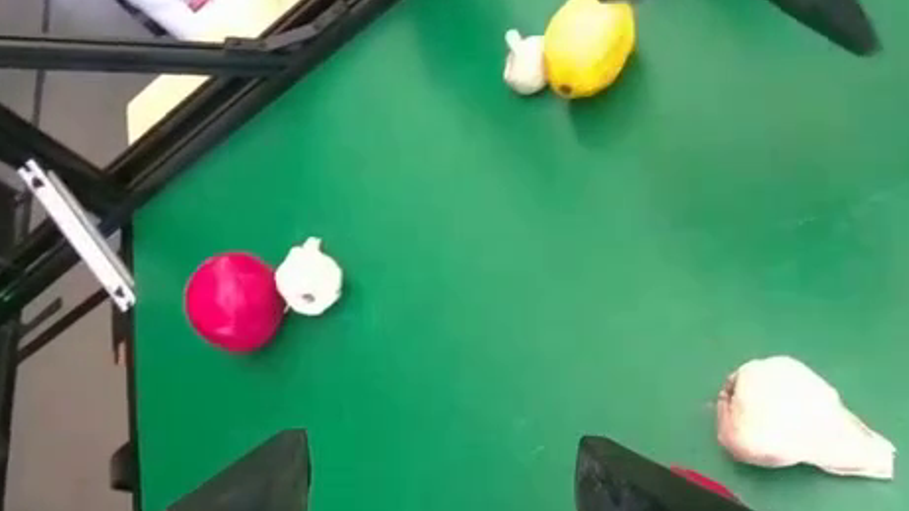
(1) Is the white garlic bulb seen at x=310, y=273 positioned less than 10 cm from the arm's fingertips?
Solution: no
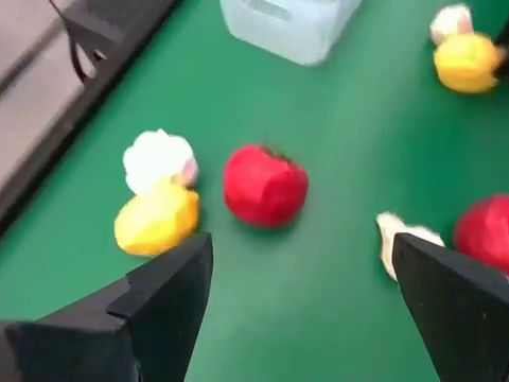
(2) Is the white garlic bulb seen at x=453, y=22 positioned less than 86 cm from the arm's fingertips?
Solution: yes
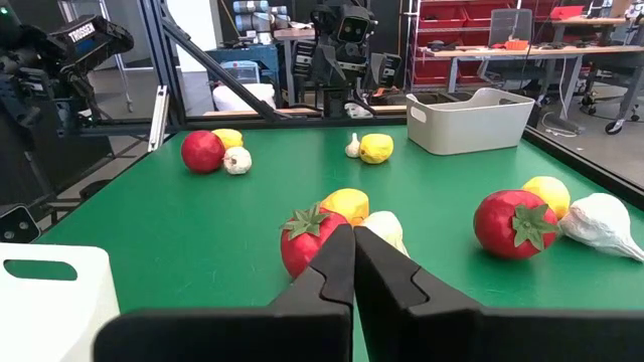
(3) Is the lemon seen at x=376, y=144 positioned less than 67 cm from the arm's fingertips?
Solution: yes
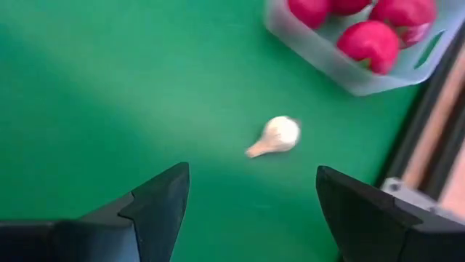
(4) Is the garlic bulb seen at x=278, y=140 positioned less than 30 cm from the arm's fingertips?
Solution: yes
